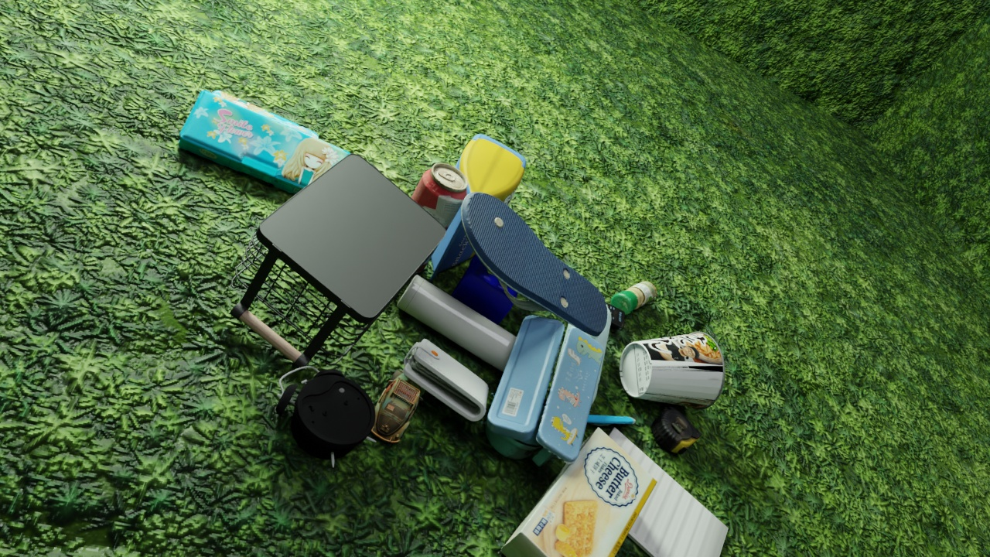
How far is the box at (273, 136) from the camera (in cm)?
106.7
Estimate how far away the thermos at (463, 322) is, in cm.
99.2
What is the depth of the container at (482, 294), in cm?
106.1
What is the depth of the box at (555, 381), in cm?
92.3
